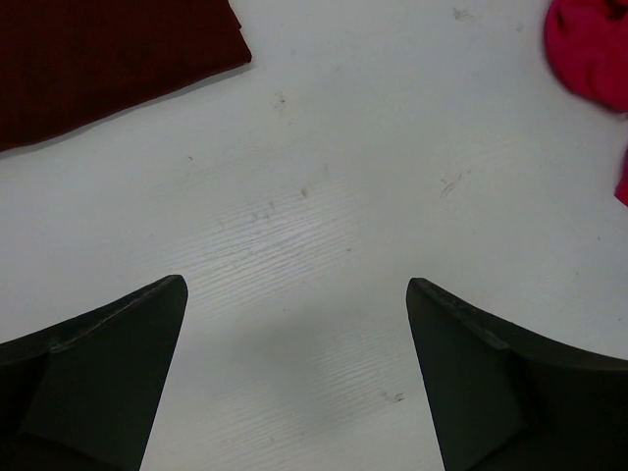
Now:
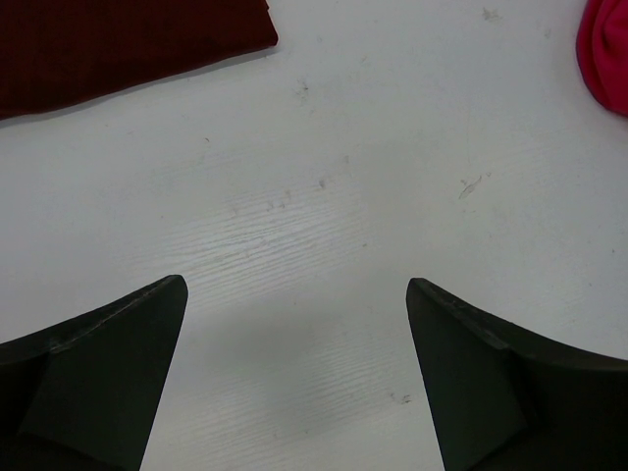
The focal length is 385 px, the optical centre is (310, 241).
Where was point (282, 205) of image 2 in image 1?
[266, 216]
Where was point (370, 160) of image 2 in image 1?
[349, 166]
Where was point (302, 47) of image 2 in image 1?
[277, 61]
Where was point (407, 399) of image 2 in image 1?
[400, 398]
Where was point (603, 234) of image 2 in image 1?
[588, 222]
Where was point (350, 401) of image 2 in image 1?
[344, 402]
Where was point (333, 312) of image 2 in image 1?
[322, 317]
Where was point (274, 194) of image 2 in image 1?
[258, 206]
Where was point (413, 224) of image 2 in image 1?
[396, 225]
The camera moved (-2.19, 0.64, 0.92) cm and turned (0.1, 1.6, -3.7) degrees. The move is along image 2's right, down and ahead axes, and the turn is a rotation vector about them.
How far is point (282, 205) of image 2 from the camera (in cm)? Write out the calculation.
In image 1: (266, 216)
Lens distortion: small
With the camera's turn undone = (266, 216) rotated by (-0.1, -1.6, 3.7) degrees = (257, 213)
Disparity in x = 257 - 282 = -25 px
Pixels from centre = 257 - 310 = -53 px
Depth = (focal length * move right - pixels from centre * move ahead) / disparity = (385 * (-2.19) - (-53) * 0.92) / (-25) = (-843.15 - (-48.76)) / (-25) = -794.39 / (-25) = 31.8 cm
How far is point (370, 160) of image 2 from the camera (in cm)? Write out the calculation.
In image 1: (349, 166)
Lens distortion: small
With the camera's turn undone = (349, 166) rotated by (-0.1, -1.6, 3.7) degrees = (343, 169)
Disparity in x = 343 - 370 = -27 px
Pixels from centre = 343 - 310 = 33 px
Depth = (focal length * move right - pixels from centre * move ahead) / disparity = (385 * (-2.19) - 33 * 0.92) / (-27) = (-843.15 - 30.36) / (-27) = -873.51 / (-27) = 32.4 cm
